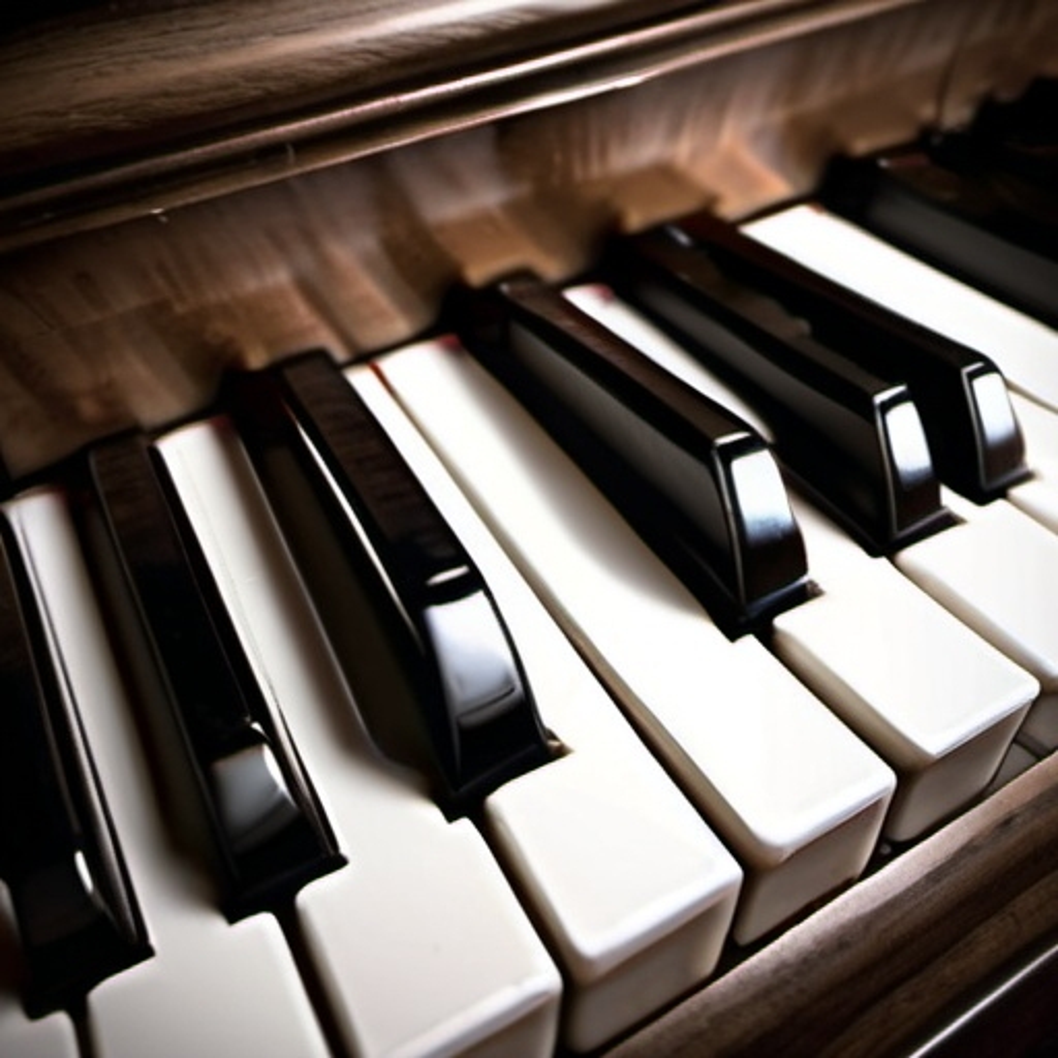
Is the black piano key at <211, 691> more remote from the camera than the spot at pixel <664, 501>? no
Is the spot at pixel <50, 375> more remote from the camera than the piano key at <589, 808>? yes
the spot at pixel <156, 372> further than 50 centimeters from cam no
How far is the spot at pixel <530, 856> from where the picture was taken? Around 26.6 centimeters.
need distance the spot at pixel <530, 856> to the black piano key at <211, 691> ~6.1 centimeters
